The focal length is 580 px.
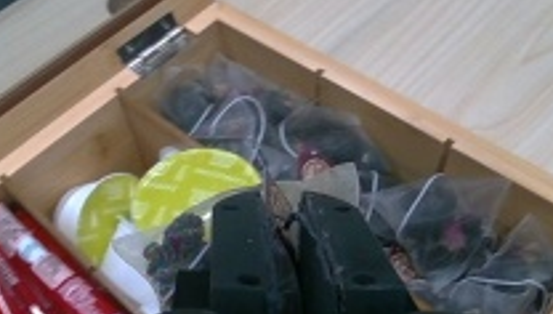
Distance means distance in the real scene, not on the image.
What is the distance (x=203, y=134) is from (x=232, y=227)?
0.186 m

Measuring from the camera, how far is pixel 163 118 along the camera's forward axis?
27.3 centimetres

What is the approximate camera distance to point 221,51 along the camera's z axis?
1.070ft

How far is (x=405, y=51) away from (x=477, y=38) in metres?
0.048

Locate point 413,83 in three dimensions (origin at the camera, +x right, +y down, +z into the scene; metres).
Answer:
(0.086, -0.045, 0.380)

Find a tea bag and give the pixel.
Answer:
(182, 243)

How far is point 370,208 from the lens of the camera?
0.844 ft

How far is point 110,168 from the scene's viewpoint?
30.5cm

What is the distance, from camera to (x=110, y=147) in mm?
298

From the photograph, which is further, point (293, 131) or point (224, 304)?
point (293, 131)

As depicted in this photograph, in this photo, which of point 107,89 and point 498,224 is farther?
point 107,89

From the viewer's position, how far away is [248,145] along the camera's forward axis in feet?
0.903

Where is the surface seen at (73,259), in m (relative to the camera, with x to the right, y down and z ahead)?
(-0.084, 0.042, 0.230)

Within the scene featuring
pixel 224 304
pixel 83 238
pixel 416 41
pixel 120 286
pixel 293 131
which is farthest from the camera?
pixel 416 41

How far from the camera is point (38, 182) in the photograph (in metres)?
0.269

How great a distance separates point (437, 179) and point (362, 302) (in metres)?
0.186

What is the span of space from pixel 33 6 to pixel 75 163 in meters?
0.105

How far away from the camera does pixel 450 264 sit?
0.810 feet
